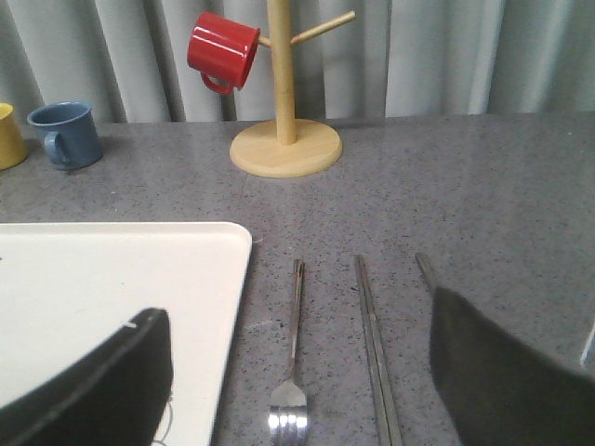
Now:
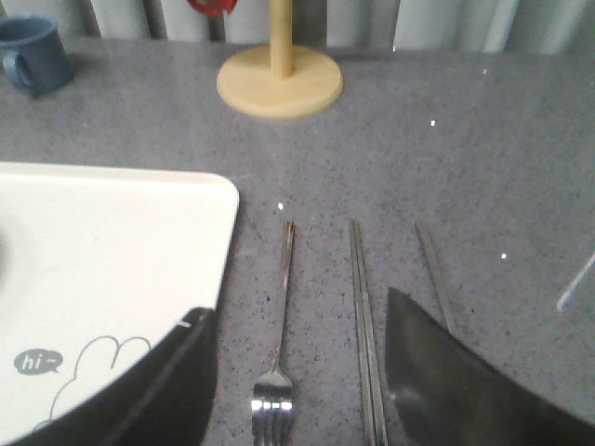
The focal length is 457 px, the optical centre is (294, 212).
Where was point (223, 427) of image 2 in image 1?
[243, 439]
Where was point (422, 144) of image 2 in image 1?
[417, 190]
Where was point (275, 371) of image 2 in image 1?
[290, 381]
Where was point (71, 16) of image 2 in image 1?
[102, 108]
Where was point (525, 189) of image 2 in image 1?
[516, 222]
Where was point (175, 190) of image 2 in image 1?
[194, 239]
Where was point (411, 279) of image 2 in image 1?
[415, 302]
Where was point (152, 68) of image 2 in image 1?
[173, 144]
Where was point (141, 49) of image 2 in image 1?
[163, 130]
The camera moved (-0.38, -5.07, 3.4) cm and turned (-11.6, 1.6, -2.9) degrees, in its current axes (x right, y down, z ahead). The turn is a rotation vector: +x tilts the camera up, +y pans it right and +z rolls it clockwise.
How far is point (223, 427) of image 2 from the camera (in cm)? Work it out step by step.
Same point in image 1: (243, 439)
Lens distortion: small
With the camera's turn undone = (243, 439) rotated by (11.6, -1.6, 2.9) degrees = (226, 331)
Shift in y = 331 - 427 = -96 px
Pixels from centre = 331 - 212 = 119 px
Depth = (focal length * move down - pixels from centre * move ahead) / shift = (457 * (-5.07) - 119 * 3.4) / (-96) = (-2316.99 - 404.6) / (-96) = -2721.59 / (-96) = 28.3 cm
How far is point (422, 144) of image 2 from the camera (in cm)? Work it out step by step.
Same point in image 1: (417, 190)
Lens distortion: small
With the camera's turn undone = (417, 190) rotated by (11.6, -1.6, 2.9) degrees = (410, 102)
Shift in y = 102 - 144 = -42 px
Pixels from centre = 102 - 212 = -110 px
Depth = (focal length * move down - pixels from centre * move ahead) / shift = (457 * (-5.07) - (-110) * 3.4) / (-42) = (-2316.99 - (-374)) / (-42) = -1942.99 / (-42) = 46.3 cm
